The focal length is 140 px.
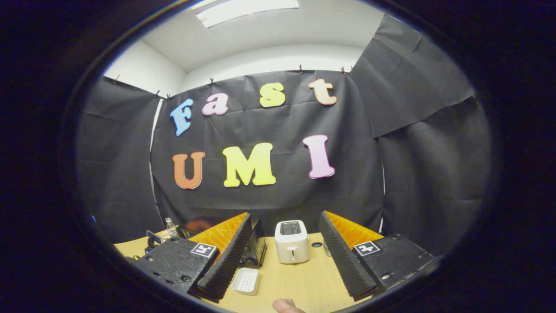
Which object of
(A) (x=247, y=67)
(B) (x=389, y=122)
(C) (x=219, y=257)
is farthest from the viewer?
(A) (x=247, y=67)

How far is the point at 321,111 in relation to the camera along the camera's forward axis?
89.0cm

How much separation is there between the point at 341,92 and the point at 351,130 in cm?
35.4

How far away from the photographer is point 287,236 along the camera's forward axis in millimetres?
468

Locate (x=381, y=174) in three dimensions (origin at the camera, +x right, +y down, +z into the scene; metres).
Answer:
(0.677, 0.106, 0.747)

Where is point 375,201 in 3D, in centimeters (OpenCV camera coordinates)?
(63.4, 31.3, 73.5)

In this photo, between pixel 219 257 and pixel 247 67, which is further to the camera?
pixel 247 67

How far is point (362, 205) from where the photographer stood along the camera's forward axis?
2.471 ft

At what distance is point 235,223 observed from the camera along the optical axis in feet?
0.384

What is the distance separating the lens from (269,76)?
966 mm

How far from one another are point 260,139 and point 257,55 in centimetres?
121.6

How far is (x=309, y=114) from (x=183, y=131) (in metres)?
0.968

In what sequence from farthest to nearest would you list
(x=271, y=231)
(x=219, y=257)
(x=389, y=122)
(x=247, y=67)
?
(x=247, y=67)
(x=271, y=231)
(x=389, y=122)
(x=219, y=257)

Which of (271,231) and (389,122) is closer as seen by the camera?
(389,122)

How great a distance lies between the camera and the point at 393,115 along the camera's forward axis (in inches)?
21.85

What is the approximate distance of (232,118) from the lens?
0.936 m

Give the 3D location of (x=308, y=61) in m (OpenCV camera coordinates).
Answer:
(0.286, -1.109, 1.032)

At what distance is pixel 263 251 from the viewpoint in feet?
1.671

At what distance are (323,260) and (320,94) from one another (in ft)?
3.745

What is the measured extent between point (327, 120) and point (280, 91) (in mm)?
425

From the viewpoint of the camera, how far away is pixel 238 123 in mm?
930

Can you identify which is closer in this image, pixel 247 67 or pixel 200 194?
pixel 200 194

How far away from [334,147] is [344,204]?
1.365 feet
